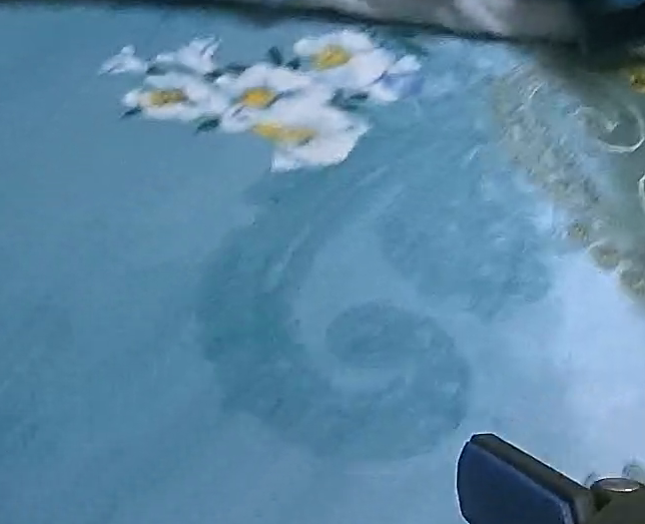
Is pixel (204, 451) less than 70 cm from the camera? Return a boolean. True
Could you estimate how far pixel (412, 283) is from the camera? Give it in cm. About 47.3 cm
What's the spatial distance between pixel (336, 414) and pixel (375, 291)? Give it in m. About 0.088 m
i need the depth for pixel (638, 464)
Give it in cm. About 42.8 cm
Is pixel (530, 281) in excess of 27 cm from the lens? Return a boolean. True
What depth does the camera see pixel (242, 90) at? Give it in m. About 0.542 m
